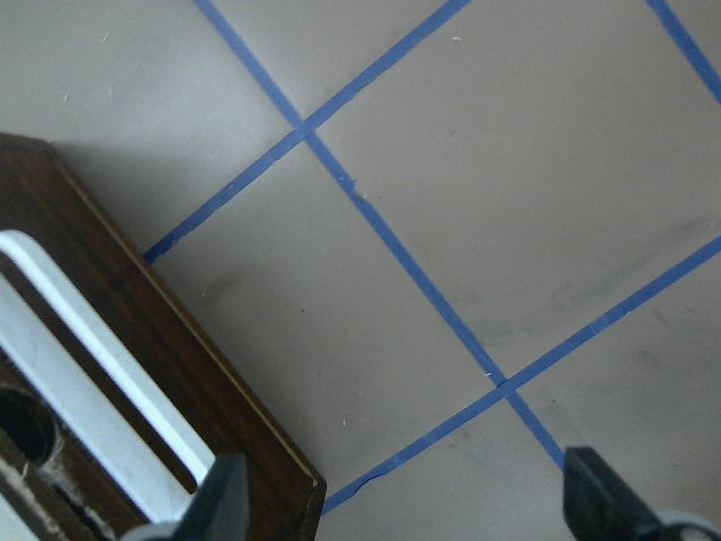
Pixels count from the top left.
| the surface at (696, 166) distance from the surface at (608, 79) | 8.5 centimeters |
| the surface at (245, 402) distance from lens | 39.2 centimeters |
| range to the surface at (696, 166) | 35.5 centimeters |
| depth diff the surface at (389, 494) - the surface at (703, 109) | 6.8 centimeters |
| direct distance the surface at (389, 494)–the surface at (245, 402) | 13.7 centimeters |
